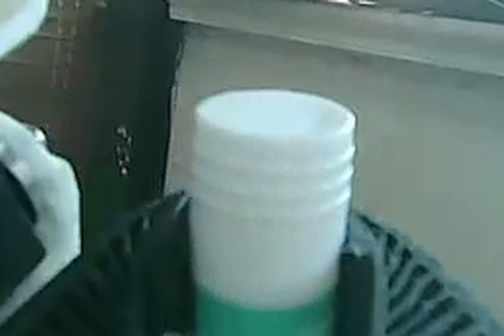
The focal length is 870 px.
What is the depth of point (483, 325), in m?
0.10
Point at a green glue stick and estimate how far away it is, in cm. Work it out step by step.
Location: (275, 149)
Edge pixels: (197, 304), (331, 308)
Span in the image = √((331 - 197)² + (308 - 304)²) = 134 px
Physical span ≈ 1.7 cm
Depth = focal length × physical span / span in the image = 870 × 1.7 / 134 = 11.0 cm
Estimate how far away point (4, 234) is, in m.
0.12
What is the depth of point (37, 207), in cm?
12.4
